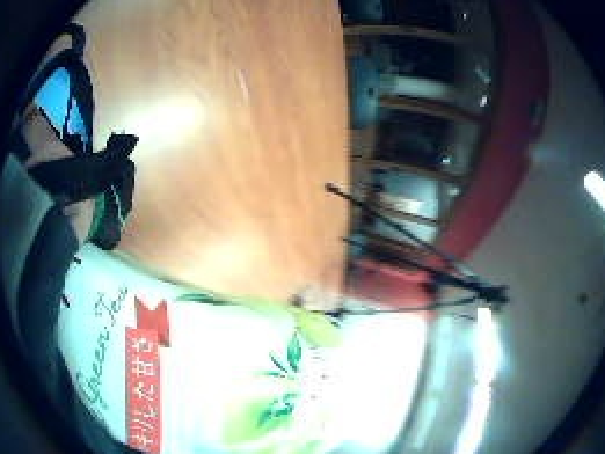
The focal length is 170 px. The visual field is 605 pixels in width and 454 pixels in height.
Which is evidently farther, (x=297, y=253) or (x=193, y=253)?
(x=297, y=253)

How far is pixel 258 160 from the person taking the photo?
0.34 metres

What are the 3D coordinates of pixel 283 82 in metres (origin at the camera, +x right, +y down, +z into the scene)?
(-0.045, -0.321, 0.314)

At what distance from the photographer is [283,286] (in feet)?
1.97

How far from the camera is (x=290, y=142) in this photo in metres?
0.42

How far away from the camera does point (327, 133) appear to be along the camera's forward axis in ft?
1.86

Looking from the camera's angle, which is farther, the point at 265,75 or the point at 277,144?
the point at 277,144

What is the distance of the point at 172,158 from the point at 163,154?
14mm

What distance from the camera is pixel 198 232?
0.834ft

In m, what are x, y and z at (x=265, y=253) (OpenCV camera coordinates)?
(-0.097, 0.069, 0.449)

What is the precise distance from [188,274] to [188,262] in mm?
21

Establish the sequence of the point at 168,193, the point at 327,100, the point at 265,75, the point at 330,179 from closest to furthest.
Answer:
the point at 168,193, the point at 265,75, the point at 327,100, the point at 330,179

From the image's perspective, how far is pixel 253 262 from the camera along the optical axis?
1.355 ft

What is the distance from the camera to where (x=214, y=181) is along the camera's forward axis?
0.844ft

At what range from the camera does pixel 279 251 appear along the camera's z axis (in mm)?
515

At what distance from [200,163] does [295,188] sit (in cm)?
30.6

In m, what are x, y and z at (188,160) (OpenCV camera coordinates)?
(-0.157, -0.090, 0.206)

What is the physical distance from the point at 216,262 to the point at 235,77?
321 millimetres

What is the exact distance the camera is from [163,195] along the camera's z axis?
189 millimetres

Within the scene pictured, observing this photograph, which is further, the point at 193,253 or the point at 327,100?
the point at 327,100

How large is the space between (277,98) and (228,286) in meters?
0.41

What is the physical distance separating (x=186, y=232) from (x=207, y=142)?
0.448 ft

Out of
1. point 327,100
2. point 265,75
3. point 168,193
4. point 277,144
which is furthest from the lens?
point 327,100
